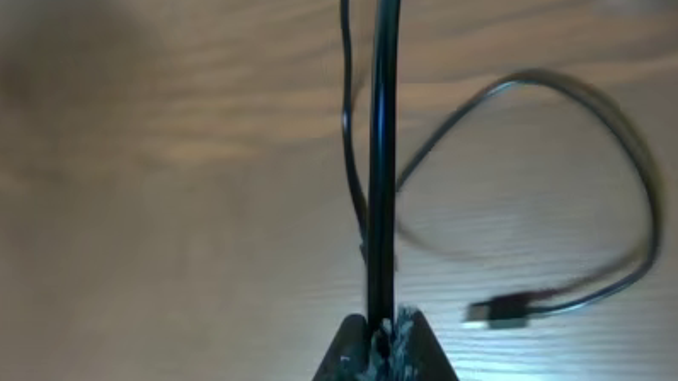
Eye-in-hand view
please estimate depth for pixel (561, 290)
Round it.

Close to 0.28 m.

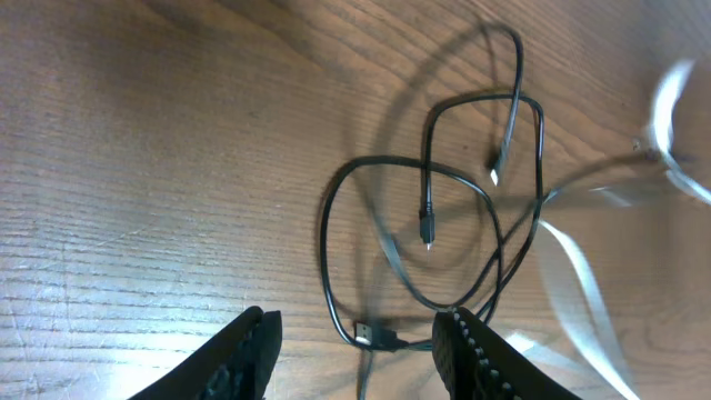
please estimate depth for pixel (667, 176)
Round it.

Close to 0.47 m.

